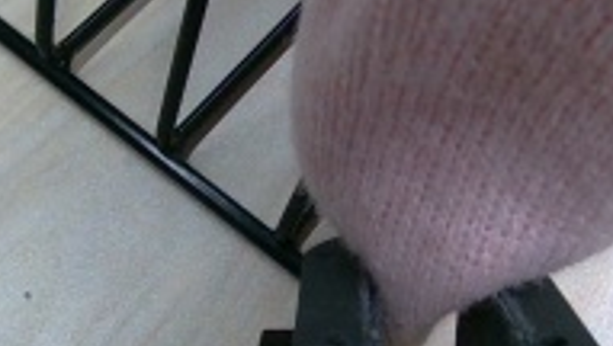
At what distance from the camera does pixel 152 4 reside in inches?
6.60

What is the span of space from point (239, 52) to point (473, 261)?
0.099 metres

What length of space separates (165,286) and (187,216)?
16mm

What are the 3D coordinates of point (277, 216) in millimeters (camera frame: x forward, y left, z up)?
(149, 6, -9)

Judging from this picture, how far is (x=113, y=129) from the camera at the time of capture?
0.153 m

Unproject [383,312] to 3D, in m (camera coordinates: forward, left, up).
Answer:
(0.093, -0.011, -0.019)

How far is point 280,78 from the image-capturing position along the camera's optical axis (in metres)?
0.161

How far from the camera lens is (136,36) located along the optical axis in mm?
164

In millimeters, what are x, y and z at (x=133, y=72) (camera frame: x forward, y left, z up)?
(161, 38, 22)

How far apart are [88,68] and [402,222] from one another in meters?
0.105

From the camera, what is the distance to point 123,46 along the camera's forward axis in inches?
6.41

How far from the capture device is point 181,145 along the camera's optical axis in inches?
5.98

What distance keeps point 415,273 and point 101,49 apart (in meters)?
0.106

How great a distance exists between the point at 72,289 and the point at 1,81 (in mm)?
50

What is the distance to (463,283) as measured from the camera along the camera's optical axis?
0.081 m

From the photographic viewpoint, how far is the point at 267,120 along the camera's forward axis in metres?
0.157

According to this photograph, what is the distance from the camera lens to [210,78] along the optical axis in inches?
6.29

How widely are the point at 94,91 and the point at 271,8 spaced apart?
4.4cm

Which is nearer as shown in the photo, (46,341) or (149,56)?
(46,341)
